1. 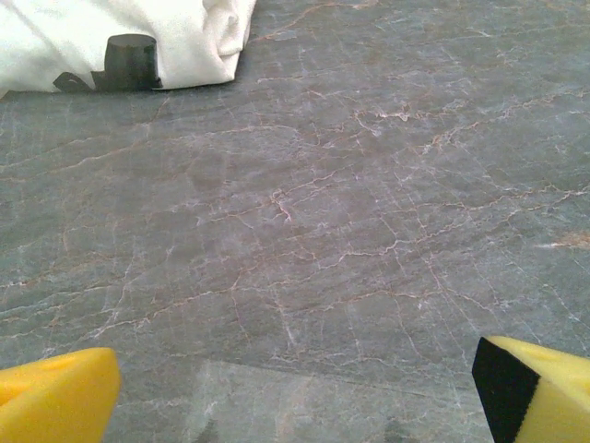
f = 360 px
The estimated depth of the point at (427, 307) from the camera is 163 mm.
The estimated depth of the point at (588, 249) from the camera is 177 mm.
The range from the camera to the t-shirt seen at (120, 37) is 244 mm.
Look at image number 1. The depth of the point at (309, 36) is 311 mm.
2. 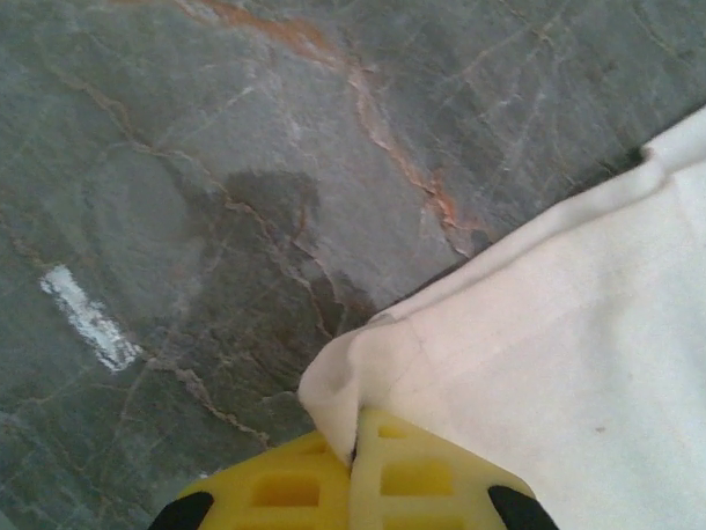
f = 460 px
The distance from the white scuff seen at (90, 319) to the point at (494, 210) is 99 mm.
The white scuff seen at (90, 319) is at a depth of 99 mm.
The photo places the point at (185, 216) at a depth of 101 mm.
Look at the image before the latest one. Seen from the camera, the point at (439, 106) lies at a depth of 247 mm.
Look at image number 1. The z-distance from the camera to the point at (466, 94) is 254 mm.
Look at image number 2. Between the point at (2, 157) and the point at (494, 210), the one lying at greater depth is the point at (494, 210).
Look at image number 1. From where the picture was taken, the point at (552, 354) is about 78 mm away.
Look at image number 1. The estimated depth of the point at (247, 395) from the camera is 144 mm.
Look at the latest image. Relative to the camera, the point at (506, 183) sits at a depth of 115 mm.
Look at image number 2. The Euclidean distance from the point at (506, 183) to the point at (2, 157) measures 114 mm.
